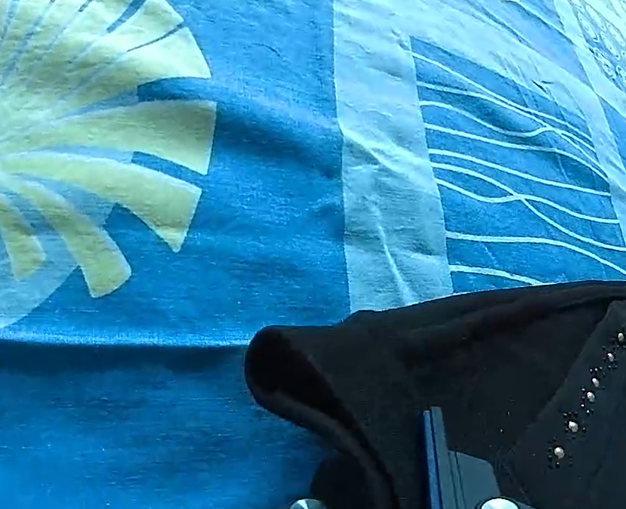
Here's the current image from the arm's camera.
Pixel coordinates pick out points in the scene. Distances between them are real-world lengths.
how far apart pixel 114,75 and pixel 380,379

120 millimeters

Looking at this photo, what's the depth of pixel 195,340?

113 millimeters

Estimate how far from the lens pixel 556,29 is.

303 millimeters

